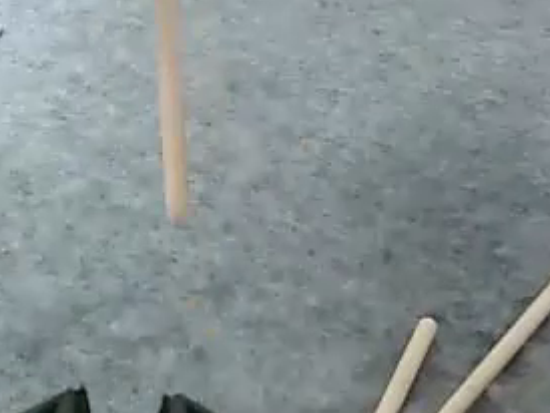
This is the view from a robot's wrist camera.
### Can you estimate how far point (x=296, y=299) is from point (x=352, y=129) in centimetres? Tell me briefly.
As the crow flies, point (x=352, y=129) to point (x=296, y=299) is 10.0 centimetres.

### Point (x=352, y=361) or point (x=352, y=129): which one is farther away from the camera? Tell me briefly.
Seen from the camera, of point (x=352, y=361) and point (x=352, y=129) the further one is point (x=352, y=129).

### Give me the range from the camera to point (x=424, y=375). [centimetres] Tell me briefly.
In this image, the depth of point (x=424, y=375) is roughly 29.1 centimetres.

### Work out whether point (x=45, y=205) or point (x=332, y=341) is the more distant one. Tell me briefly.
Between point (x=45, y=205) and point (x=332, y=341), the object deeper in the scene is point (x=45, y=205).

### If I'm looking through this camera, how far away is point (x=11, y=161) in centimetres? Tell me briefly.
Measured from the camera, point (x=11, y=161) is 36.8 centimetres away.

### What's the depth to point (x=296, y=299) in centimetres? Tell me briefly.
The estimated depth of point (x=296, y=299) from the camera is 31.4 centimetres.

